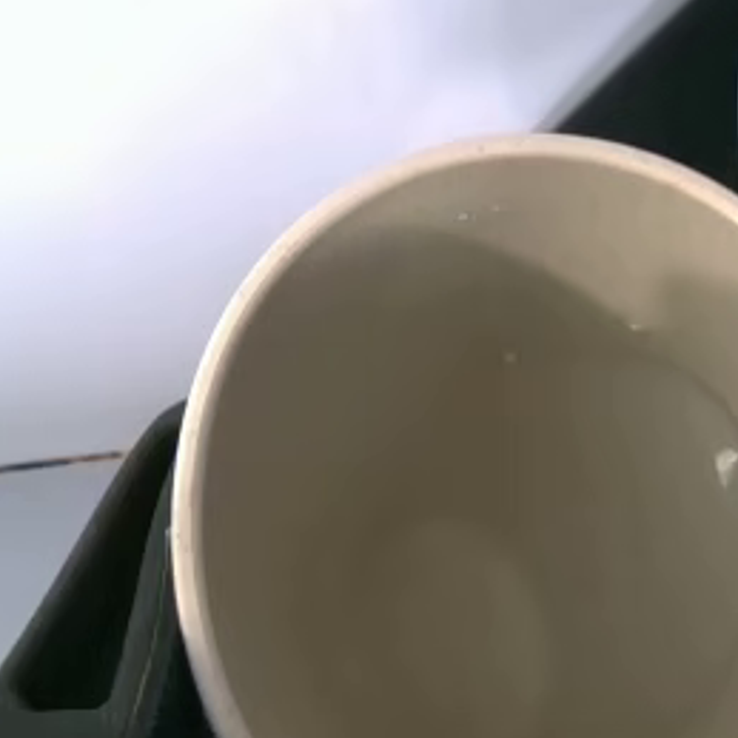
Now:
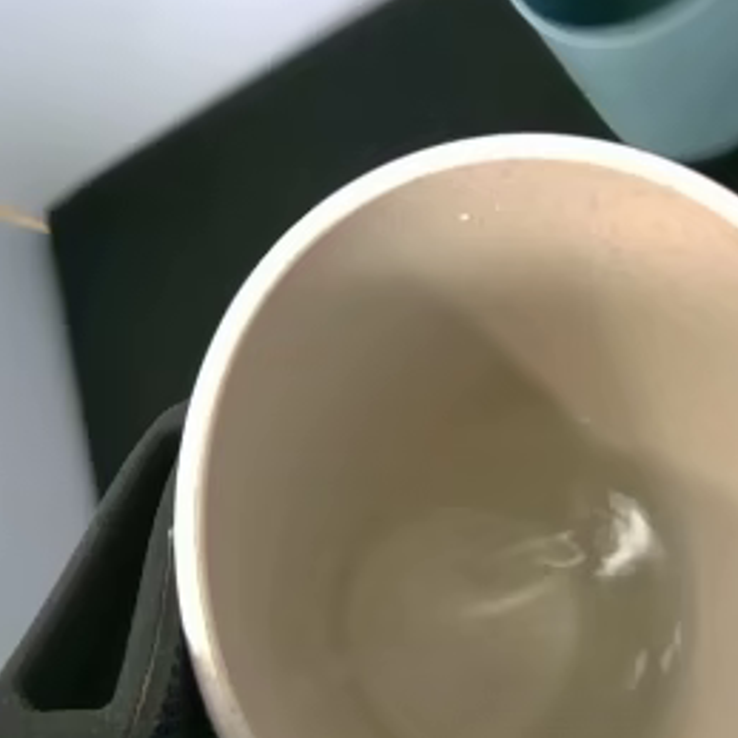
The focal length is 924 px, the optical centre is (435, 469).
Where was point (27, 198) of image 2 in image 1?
hidden
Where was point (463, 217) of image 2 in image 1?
moved
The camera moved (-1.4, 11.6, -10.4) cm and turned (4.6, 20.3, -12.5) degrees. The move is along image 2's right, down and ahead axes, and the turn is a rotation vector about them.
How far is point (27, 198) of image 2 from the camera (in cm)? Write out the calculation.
In image 1: hidden, so can't triangulate
Estimated depth ~ 46.8 cm
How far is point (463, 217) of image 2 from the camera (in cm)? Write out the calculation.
In image 1: it moved, so can't triangulate
Estimated depth ~ 9.5 cm
